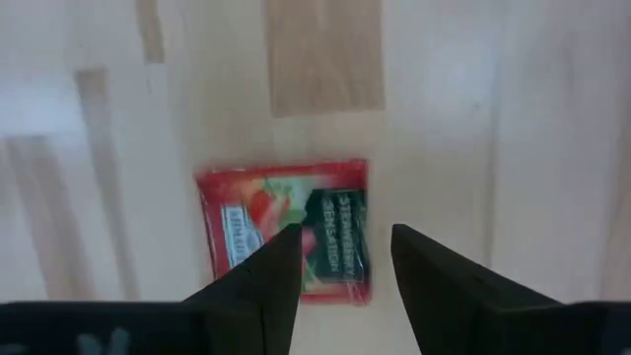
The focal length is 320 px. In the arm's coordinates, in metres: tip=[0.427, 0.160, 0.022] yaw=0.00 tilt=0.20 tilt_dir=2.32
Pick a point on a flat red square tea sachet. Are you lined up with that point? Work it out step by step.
Flat red square tea sachet: pixel (280, 202)
Where the gripper would land: (349, 213)
Offset right in the picture ≈ -0.028 m
Offset up in the picture ≈ 0.004 m
Picture right, in the arm's axes = (cos(yaw), sin(yaw)) = (cos(0.00), sin(0.00)) = (1.000, 0.000)
Picture up, in the arm's axes = (-sin(yaw), cos(yaw)) = (0.000, 1.000)
Move = offset right × picture right + offset up × picture up = -0.028 × (1.000, 0.000) + 0.004 × (0.000, 1.000) = (-0.028, 0.004) m
Goal = tip + move = (0.427, 0.160) + (-0.028, 0.004) = (0.399, 0.164) m
Length of the move = √((-0.028)² + 0.004²) = 0.028 m
Lined up (within 0.02 m)? 0.028 ≥ 0.02, so no
